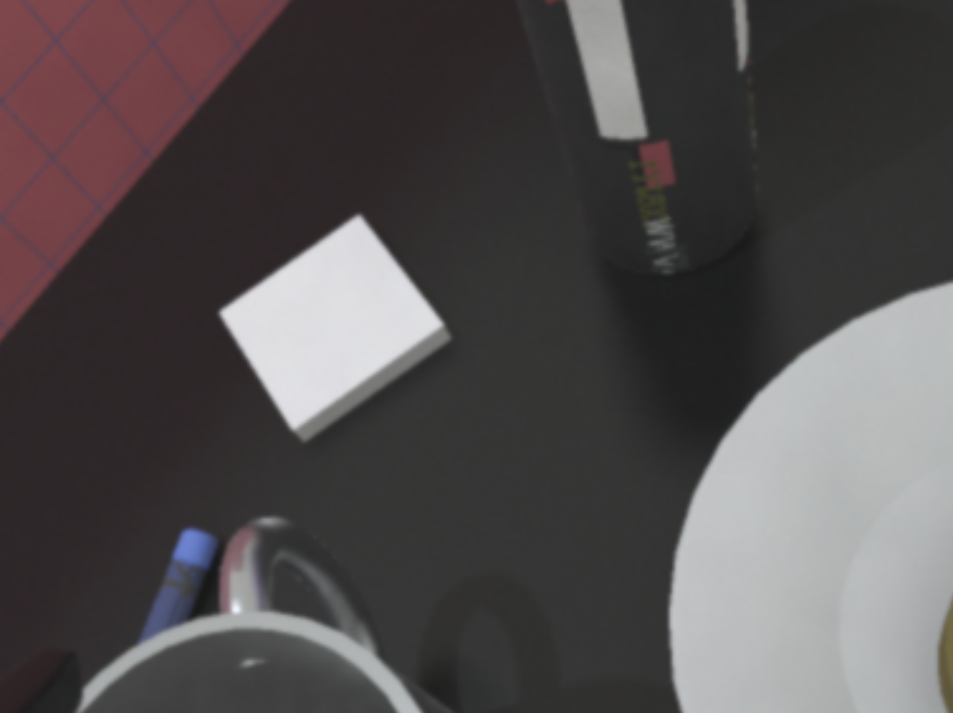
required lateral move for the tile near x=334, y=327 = left
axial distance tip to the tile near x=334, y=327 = 244 mm
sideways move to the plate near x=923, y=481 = 101 mm to the right
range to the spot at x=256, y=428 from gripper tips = 256 mm
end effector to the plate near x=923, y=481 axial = 167 mm
